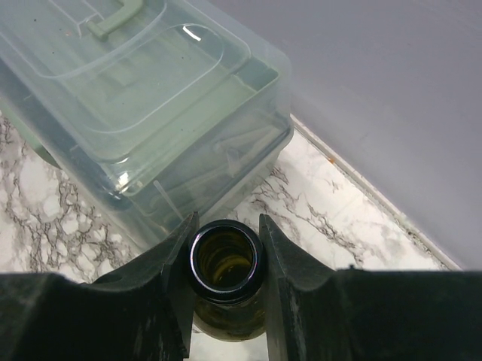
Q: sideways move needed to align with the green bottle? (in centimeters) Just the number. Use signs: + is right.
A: -0.1
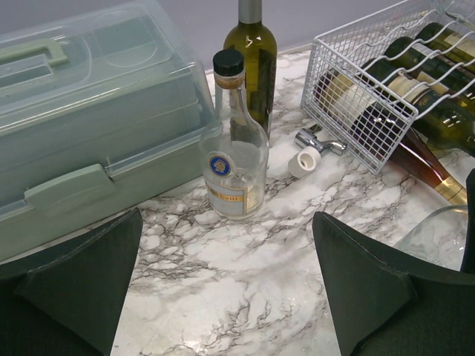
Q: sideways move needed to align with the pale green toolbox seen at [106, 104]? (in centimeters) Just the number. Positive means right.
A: -13.9
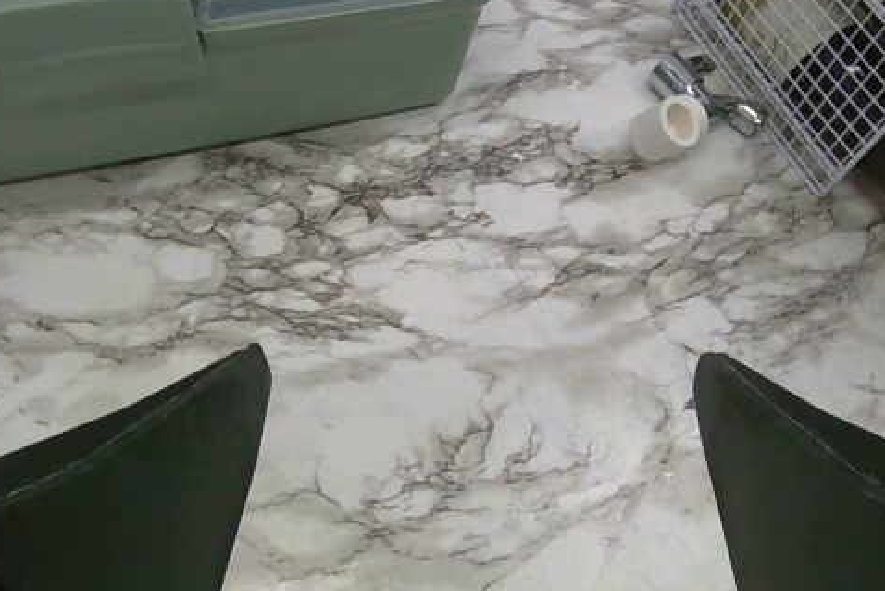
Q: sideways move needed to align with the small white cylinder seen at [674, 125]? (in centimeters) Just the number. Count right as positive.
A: 11.3
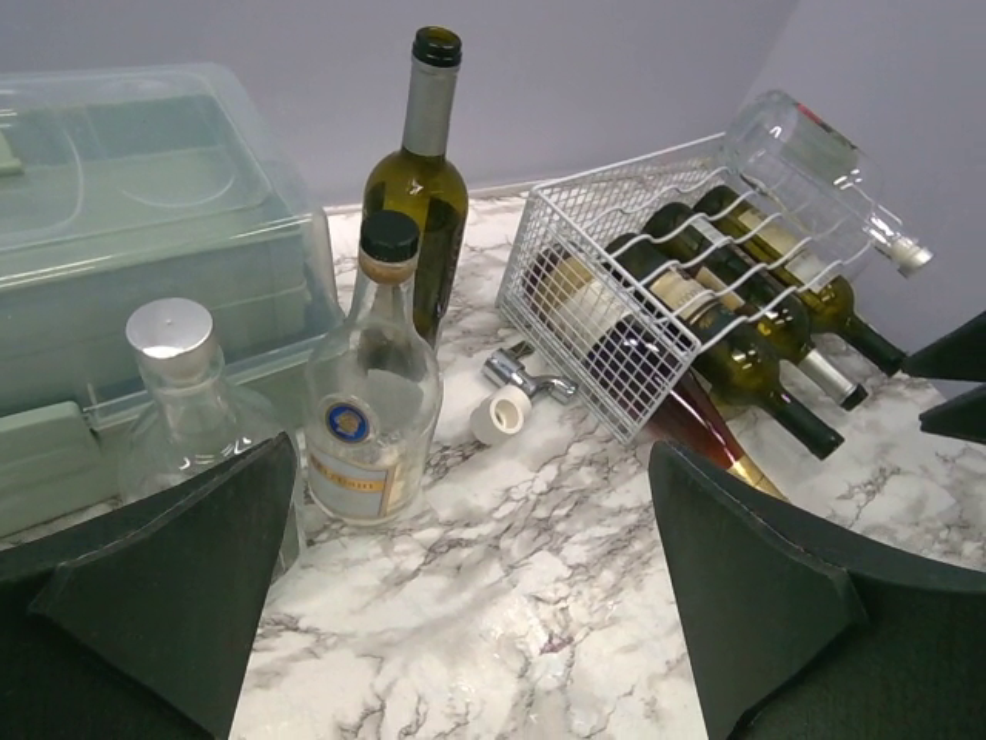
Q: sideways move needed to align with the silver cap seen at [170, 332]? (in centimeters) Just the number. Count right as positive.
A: -12.8
